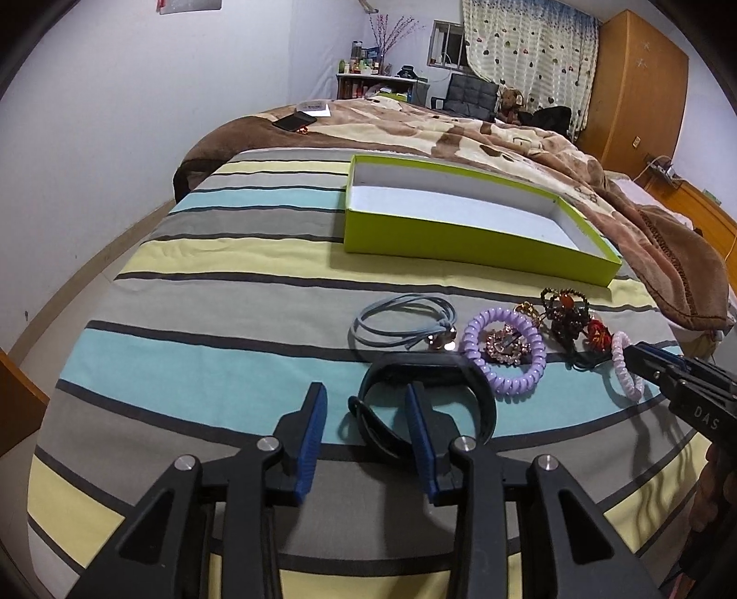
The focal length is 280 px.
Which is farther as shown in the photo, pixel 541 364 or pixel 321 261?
pixel 321 261

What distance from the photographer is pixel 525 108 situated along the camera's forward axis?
161.3cm

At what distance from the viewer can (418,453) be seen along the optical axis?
8.3 centimetres

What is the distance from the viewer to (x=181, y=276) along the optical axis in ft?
0.563

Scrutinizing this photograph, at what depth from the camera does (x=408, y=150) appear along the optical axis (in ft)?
2.037

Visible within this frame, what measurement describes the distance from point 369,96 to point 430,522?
2752 mm

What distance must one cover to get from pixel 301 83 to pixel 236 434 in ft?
7.741

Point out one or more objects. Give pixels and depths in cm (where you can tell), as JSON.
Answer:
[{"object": "black band", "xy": [487, 396]}, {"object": "striped sheet", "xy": [207, 369], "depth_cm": 12.8}, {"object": "green box", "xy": [461, 240], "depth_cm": 19.5}, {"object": "striped bedspread", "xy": [207, 258], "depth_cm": 18.6}]

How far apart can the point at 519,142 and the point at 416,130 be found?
64.7cm

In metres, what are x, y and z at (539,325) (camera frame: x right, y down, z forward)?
(0.122, 0.006, 0.171)

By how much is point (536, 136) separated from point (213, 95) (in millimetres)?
1722

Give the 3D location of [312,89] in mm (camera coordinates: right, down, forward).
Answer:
(-417, -1815, 1700)

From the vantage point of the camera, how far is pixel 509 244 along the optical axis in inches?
7.65

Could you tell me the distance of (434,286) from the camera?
0.185 meters

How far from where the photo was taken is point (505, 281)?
0.653 ft

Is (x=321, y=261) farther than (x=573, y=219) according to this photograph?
No

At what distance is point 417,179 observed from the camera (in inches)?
11.59

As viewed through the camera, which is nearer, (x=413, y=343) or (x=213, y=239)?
(x=413, y=343)
